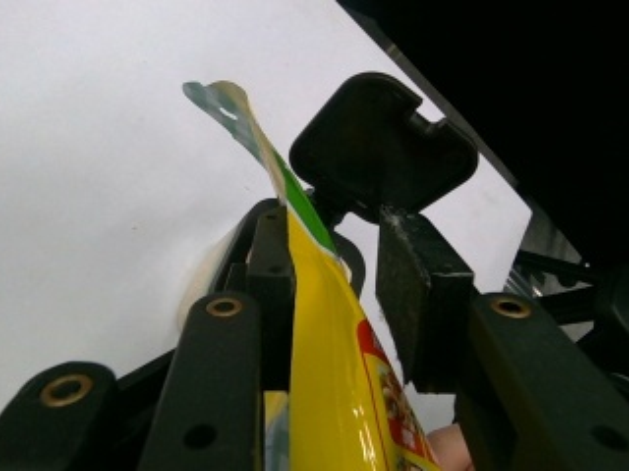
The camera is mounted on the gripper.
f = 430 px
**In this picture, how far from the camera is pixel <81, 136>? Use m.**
0.263 m

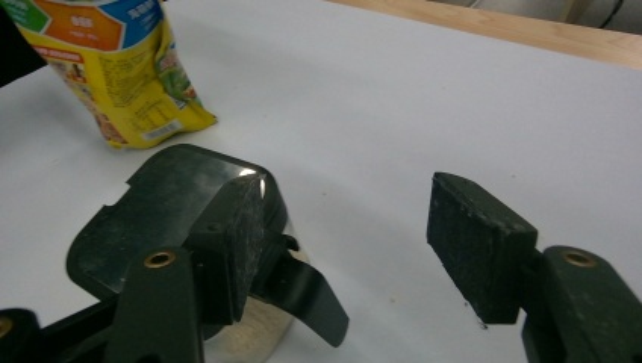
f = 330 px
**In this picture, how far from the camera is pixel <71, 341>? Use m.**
0.064 m

